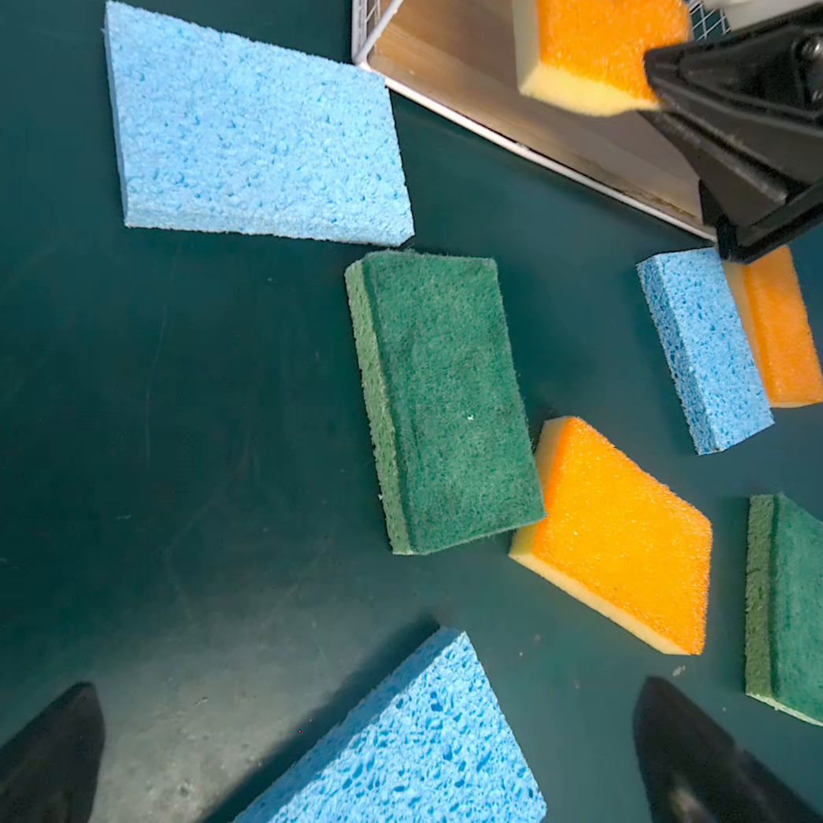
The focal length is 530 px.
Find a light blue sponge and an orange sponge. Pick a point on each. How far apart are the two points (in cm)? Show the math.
Light blue sponge: at (686, 287), depth ≈ 32.9 cm
Orange sponge: at (618, 544), depth ≈ 24.9 cm
Difference in the image plane ≈ 14.8 cm
Depth difference = 32.9 − 24.9 = 8.0 cm
Distance = √(difference in the image plane² + depth difference²) = √(14.8² + 8.0²) = 16.8 cm
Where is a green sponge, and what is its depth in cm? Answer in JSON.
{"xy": [460, 485], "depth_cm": 20.9}
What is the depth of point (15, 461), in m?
0.159
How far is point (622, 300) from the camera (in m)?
0.316
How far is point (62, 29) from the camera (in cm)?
19.1
